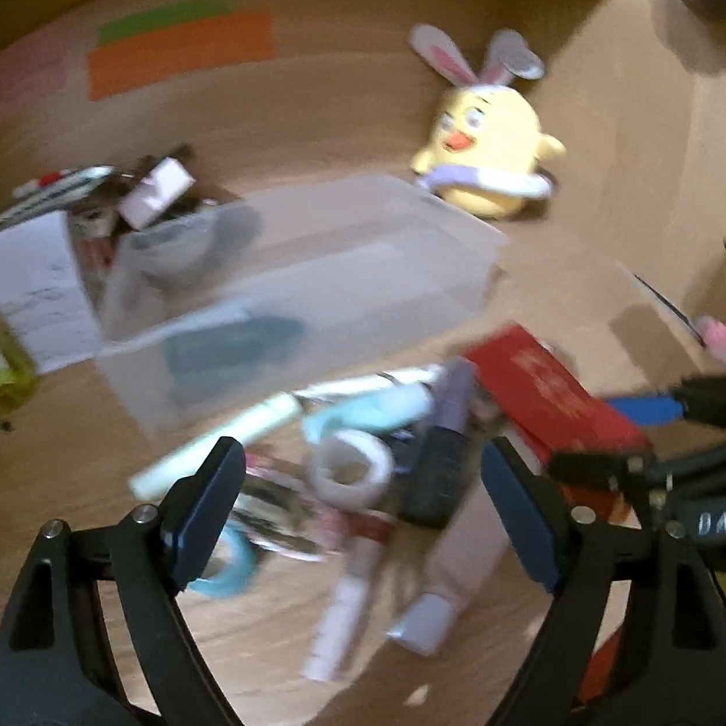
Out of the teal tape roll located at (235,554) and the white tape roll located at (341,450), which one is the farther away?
the white tape roll
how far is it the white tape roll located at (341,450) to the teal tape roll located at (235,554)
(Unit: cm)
7.3 cm
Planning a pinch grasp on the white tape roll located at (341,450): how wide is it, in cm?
3.8 cm
